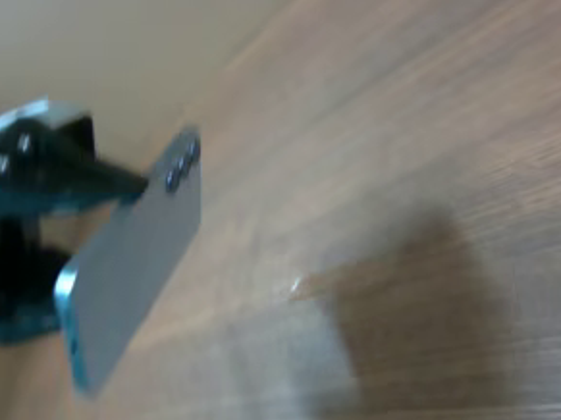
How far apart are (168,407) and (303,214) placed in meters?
0.18

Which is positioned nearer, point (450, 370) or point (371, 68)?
point (450, 370)

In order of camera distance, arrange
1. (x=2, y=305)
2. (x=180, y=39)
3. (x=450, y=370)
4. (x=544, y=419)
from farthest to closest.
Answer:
(x=180, y=39), (x=2, y=305), (x=450, y=370), (x=544, y=419)

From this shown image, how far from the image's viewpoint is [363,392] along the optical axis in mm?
298

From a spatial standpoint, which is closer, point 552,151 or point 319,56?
point 552,151

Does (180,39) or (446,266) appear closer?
(446,266)

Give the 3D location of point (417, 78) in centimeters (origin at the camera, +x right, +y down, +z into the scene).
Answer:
(8.4, -8.2, 39.4)

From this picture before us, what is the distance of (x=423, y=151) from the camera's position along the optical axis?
0.35m

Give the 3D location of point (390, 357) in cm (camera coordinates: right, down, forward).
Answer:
(5.1, 6.9, 29.4)

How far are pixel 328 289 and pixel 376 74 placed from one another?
165mm

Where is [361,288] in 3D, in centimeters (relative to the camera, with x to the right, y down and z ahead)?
(4.3, 4.2, 33.7)

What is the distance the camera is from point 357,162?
40.4 cm

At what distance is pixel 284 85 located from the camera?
579 mm

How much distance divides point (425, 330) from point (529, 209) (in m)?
0.07

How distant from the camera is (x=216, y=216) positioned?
1.839 feet

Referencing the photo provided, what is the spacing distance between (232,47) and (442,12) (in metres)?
0.39

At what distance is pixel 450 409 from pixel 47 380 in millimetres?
645

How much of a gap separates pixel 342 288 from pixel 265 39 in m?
0.41

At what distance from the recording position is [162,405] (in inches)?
18.42

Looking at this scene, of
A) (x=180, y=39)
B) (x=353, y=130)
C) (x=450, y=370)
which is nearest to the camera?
(x=450, y=370)

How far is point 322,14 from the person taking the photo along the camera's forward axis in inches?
23.06

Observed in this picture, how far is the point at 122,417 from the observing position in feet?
1.70

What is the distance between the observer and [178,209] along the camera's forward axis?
322mm
